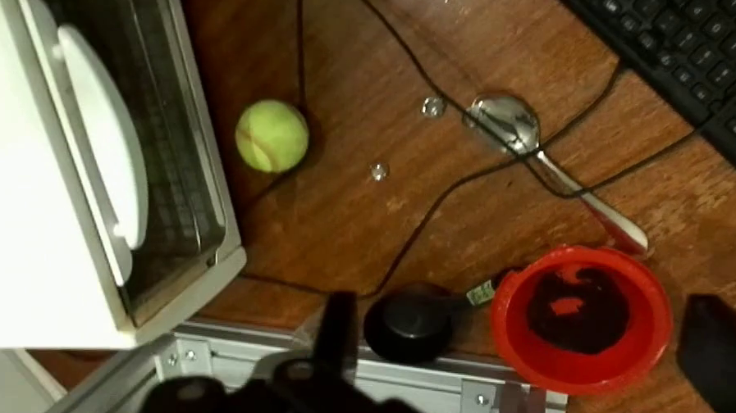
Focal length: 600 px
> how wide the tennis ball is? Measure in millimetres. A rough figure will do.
62 mm
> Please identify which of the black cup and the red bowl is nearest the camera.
The red bowl
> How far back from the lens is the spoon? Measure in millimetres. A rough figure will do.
499 mm
